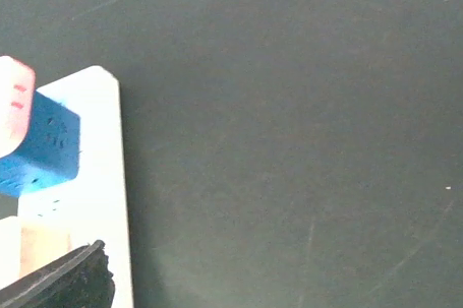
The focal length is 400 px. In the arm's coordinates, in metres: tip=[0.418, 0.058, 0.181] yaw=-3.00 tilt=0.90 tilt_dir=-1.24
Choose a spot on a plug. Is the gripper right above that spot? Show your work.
Plug: pixel (34, 151)
Spot straight below the gripper: (356, 292)
Error right in the image: about -0.207 m
Error up in the image: about 0.086 m
Image right, in the arm's axes = (cos(yaw), sin(yaw)) = (cos(-3.00), sin(-3.00)) = (-0.990, -0.141)
Image up, in the arm's axes = (-sin(yaw), cos(yaw)) = (0.141, -0.990)
Move = error right * image right + error up * image up = -0.207 * (-0.990, -0.141) + 0.086 * (0.141, -0.990) = (0.217, -0.056) m
Goal = tip + move = (0.418, 0.058) + (0.217, -0.056) = (0.635, 0.002) m
Distance to move = sqrt(0.217^2 + (-0.056)^2) = 0.224 m
Lined up (within 0.02 m)? 0.224 >= 0.02, so no
